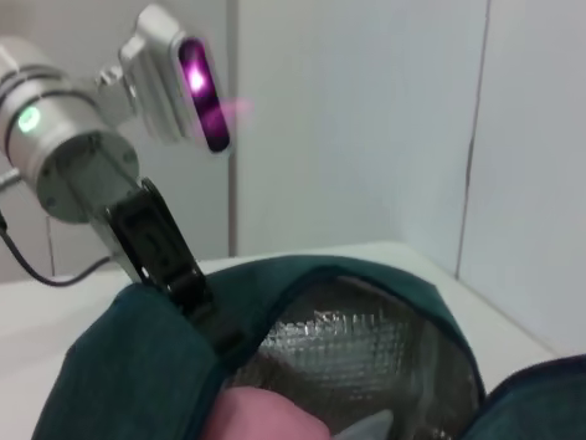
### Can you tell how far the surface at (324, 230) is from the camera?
43.5 in.

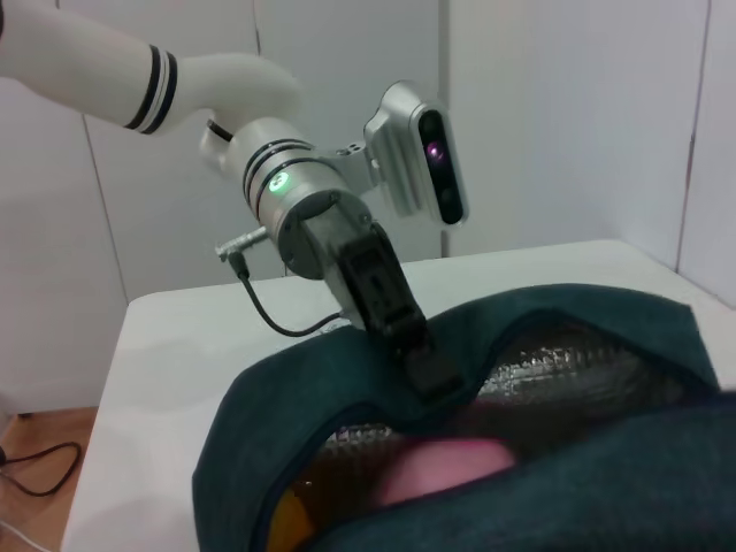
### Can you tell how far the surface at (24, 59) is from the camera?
16.5 in.

